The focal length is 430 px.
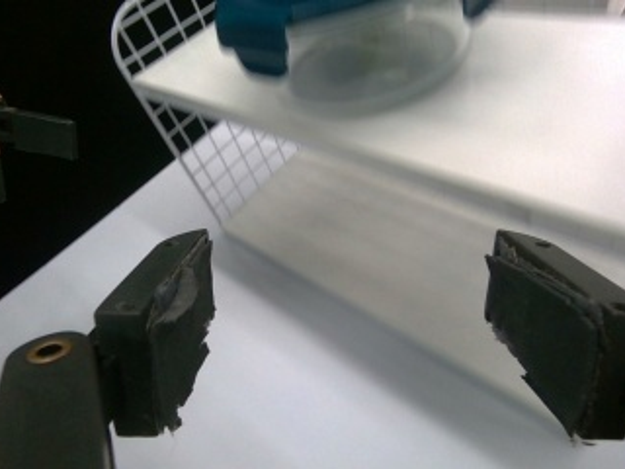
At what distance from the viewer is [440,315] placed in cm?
34.8

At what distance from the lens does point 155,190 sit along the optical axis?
0.606m

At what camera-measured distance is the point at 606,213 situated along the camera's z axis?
6.06 inches

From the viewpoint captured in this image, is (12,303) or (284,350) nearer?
(284,350)

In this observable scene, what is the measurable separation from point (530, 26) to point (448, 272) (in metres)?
0.200

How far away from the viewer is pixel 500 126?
0.652 feet

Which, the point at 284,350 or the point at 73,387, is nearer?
the point at 73,387

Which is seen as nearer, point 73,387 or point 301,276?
point 73,387

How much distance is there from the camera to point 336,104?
0.769 ft

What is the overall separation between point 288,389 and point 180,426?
98 millimetres

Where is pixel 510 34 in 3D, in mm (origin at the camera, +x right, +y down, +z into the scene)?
(117, -118, 248)

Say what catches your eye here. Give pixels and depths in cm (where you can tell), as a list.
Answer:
- wire rack [584,127]
- dark blue lid [254,30]: 21.5 cm

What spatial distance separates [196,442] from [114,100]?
1.032m

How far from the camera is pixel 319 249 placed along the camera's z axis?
1.416 feet

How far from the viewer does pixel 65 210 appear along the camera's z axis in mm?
1112

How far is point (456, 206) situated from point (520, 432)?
20.8cm

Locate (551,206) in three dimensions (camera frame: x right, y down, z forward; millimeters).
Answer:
(92, -11, 162)

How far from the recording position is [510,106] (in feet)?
0.678
